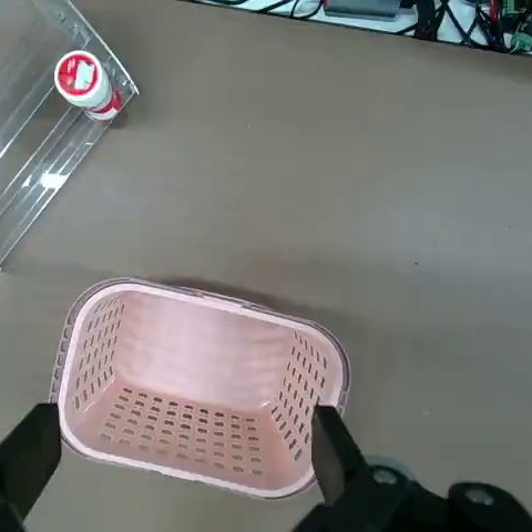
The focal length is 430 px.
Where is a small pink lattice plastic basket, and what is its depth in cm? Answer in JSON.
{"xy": [183, 382], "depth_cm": 61.2}
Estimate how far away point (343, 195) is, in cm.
59.6
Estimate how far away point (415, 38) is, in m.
0.575
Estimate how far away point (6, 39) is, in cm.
56.9
